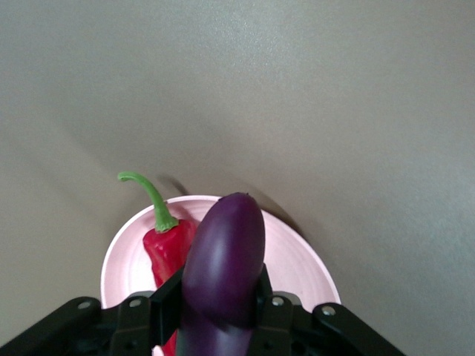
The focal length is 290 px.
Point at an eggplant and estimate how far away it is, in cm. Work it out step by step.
Position in the image: (225, 259)
Opposite edges: (183, 270), (258, 280)
Span in the image = √((258 − 183)² + (280 − 270)²) = 76 px
Actual span ≈ 3.4 cm
Distance from the camera = focal length × actual span / span in the image = 290 × 3.4 / 76 = 13.0 cm
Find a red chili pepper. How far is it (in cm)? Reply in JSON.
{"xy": [167, 242], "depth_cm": 20.8}
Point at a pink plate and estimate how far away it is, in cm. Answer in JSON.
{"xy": [297, 271], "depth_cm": 22.4}
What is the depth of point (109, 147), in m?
0.247
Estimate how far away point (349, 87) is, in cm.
19.4
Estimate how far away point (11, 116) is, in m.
0.264
